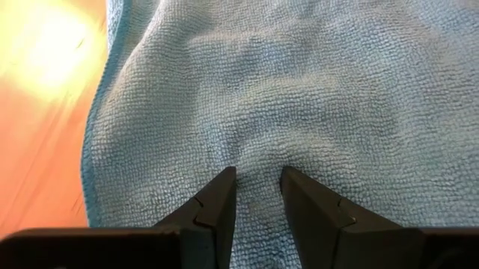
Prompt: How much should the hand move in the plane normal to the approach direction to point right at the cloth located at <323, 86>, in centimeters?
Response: 2.7cm right and 3.9cm up

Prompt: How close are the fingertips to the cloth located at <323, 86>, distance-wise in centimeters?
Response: 5.0cm

